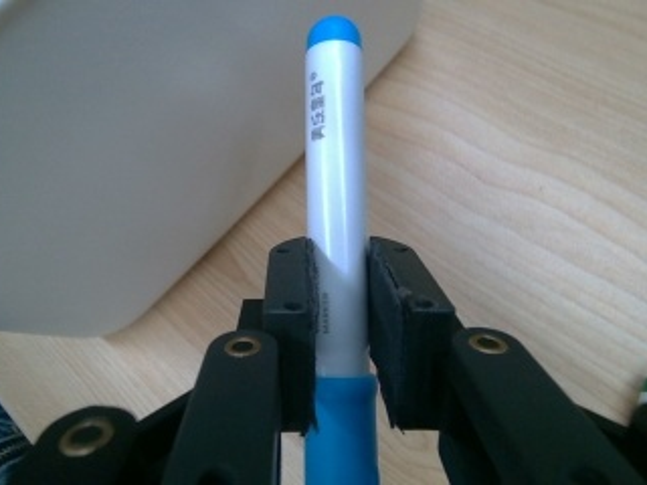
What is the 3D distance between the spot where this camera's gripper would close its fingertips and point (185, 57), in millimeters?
69

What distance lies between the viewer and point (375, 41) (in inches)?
7.56

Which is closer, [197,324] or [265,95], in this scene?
[265,95]

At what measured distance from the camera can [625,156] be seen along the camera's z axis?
0.668ft

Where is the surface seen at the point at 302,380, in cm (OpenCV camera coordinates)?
(-0.4, 2.5, 7.8)

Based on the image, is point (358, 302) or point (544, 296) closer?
point (358, 302)

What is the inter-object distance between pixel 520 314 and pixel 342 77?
12.8cm

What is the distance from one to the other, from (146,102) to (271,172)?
0.285 feet

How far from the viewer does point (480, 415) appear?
6.1 cm

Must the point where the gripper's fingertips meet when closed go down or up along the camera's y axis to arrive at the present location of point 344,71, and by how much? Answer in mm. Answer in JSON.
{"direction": "up", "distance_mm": 54}

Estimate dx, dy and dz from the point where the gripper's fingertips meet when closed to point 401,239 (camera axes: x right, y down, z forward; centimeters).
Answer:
(3.2, -1.0, 9.0)

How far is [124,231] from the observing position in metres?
0.143

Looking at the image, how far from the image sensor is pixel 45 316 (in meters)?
0.148

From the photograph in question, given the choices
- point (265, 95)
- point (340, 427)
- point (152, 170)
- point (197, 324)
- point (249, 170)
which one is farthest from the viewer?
point (197, 324)

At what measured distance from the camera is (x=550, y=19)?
0.230m

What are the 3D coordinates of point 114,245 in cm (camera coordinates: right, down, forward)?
(-7.1, 0.1, 14.4)

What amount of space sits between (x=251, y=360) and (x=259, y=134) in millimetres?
116

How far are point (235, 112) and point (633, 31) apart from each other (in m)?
0.206

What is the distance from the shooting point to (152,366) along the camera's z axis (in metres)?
0.197

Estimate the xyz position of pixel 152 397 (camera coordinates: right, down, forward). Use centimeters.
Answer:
(-7.7, 7.0, 19.3)

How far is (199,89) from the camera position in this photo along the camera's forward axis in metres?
0.125

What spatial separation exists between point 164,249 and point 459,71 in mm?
169

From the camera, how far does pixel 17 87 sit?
0.084 meters

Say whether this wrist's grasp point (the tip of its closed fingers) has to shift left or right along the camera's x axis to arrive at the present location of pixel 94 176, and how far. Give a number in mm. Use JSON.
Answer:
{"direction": "left", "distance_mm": 66}

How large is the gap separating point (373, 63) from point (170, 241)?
0.121 meters

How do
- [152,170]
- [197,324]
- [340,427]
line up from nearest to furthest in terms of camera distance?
[340,427] → [152,170] → [197,324]

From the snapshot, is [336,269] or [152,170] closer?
[336,269]
